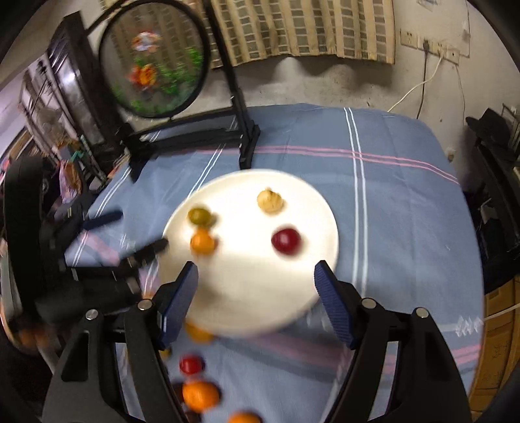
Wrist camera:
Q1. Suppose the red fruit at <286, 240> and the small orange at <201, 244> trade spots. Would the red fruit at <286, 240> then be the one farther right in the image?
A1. No

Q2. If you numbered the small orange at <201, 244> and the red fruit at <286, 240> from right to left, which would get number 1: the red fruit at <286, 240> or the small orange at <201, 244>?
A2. The red fruit

